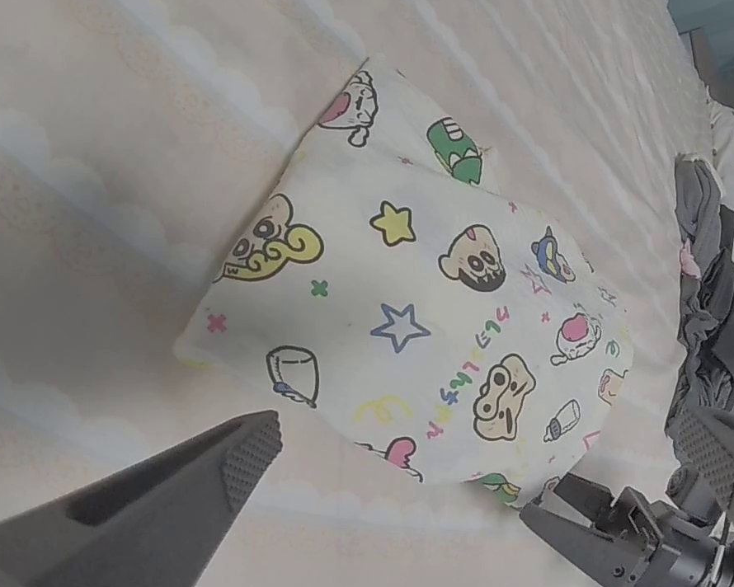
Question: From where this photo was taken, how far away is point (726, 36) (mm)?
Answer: 1103 mm.

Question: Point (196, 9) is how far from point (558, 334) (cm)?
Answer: 27.0 cm.

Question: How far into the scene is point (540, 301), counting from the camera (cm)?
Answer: 24.4 cm.

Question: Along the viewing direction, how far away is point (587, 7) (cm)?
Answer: 45.0 cm.

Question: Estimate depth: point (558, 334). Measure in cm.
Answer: 25.3 cm.

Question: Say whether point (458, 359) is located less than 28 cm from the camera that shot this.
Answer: Yes.

